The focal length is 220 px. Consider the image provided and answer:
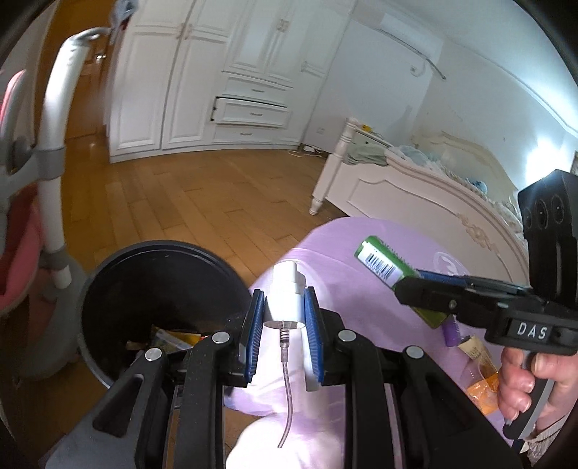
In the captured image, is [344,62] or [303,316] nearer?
[303,316]

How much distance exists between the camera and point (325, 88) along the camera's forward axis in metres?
2.27

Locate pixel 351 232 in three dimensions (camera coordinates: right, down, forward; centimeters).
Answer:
(10.8, -1.3, 34.5)

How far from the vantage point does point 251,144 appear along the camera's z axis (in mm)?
2172

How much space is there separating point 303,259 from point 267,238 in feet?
2.98

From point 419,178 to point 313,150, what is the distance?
2.02 m

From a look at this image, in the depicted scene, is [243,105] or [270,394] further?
[243,105]

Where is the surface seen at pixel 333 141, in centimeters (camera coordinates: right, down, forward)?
(67.0, -134.1, 272.5)

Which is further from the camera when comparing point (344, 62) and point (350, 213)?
point (344, 62)

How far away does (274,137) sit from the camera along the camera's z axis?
2315 mm

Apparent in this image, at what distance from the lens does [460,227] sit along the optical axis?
0.89 metres

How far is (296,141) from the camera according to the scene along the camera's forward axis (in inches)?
103.34

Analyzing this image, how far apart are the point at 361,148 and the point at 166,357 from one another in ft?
4.47

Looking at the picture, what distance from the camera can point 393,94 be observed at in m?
2.25

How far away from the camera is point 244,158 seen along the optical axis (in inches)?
76.25

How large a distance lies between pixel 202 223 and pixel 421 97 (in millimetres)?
3295

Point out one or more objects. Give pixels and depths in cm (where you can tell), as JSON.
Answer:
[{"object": "orange wrapper", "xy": [482, 391]}, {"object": "black trash bin", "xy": [152, 310], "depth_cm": 40.7}, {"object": "clear dip tube", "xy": [287, 396]}, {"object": "purple tablecloth", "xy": [346, 288], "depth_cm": 24.8}, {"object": "purple bottle", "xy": [452, 330], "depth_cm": 23.1}]

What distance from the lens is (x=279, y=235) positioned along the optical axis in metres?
1.21
